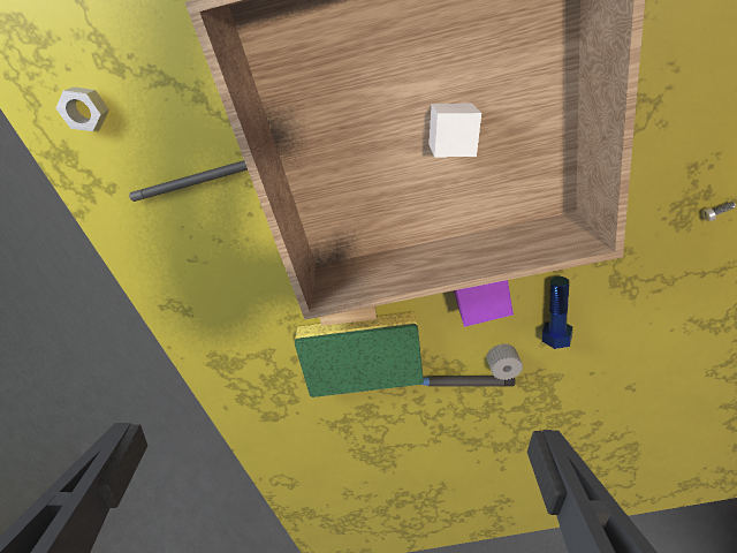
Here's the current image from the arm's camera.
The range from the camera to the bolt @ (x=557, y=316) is 42.2 centimetres.
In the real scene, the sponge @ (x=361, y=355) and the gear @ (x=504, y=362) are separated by 14.1 centimetres, point to point.
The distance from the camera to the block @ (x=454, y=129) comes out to 31.6 centimetres.
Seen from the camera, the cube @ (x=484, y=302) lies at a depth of 38.3 centimetres.
